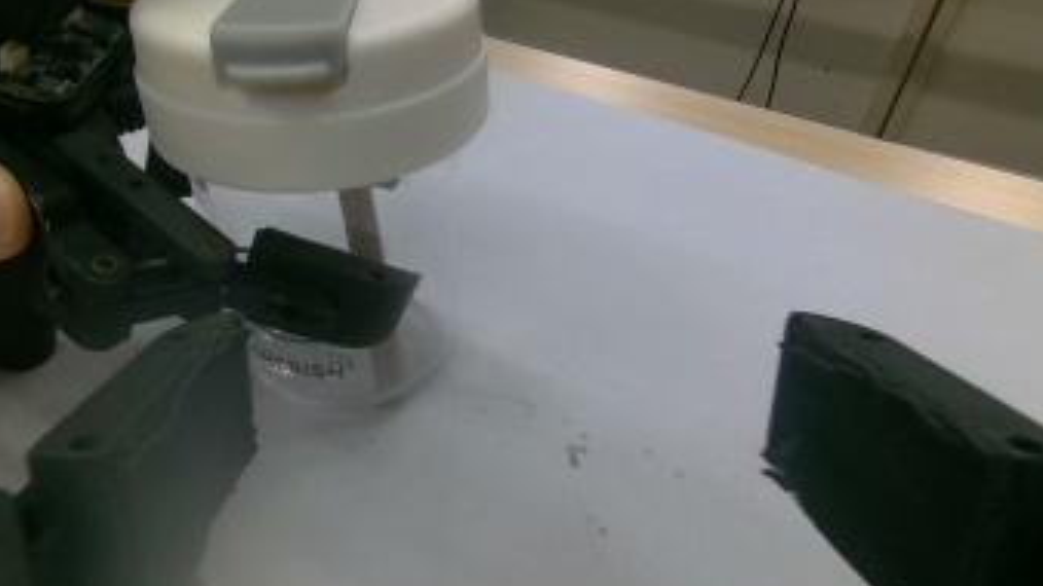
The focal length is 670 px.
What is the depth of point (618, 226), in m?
0.286
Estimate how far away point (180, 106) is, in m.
0.133
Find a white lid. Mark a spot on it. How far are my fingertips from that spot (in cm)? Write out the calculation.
Where the fingertips would meet: pixel (502, 343), depth: about 11.2 cm
White lid: pixel (279, 121), depth: about 12.9 cm
Ahead = object depth - fingertip depth = 12.9 - 11.2 = 1.7 cm
Right of the fingertips: about -4.2 cm
Down from the fingertips: about -4.2 cm
Straight-line distance = sqrt(ahead^2 + right^2 + down^2) = sqrt(1.7^2 + (-4.2)^2 + (-4.2)^2) = 6.2 cm
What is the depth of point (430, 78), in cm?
13.7
